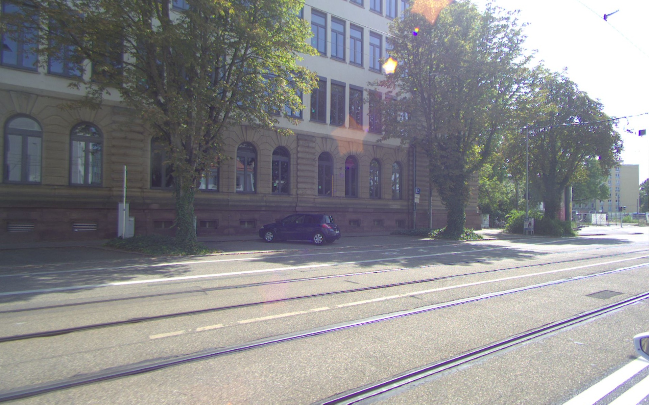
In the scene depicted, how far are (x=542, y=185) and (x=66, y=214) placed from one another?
32258 mm

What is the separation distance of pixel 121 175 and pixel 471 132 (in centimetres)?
1893

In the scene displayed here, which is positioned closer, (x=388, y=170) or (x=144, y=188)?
(x=144, y=188)

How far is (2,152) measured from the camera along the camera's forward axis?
1439cm

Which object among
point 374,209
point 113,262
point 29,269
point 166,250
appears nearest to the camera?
point 29,269

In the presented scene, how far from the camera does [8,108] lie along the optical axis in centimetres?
1420

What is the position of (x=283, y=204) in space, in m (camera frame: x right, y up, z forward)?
(-2.71, 0.05, 20.63)

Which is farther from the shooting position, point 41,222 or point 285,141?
point 285,141

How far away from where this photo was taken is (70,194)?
15.2 m

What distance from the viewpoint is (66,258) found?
9860mm

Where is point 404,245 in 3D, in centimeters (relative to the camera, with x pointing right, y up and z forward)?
(340, -173, 1459)

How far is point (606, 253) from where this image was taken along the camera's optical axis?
12727 mm

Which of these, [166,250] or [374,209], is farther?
[374,209]

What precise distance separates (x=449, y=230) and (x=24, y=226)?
2167 centimetres

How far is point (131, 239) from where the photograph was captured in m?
12.5

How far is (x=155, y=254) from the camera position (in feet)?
36.2

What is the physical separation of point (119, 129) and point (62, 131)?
7.27ft

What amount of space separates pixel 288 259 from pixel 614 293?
7409 mm

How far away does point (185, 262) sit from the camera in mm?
9411

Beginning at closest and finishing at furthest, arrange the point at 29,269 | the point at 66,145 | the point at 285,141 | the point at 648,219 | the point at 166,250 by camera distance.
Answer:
the point at 29,269 → the point at 166,250 → the point at 66,145 → the point at 285,141 → the point at 648,219

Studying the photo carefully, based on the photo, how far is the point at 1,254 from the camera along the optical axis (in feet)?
34.4

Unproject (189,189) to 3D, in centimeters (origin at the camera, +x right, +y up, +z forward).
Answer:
(-520, 55, 1261)

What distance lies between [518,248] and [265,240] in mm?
11051
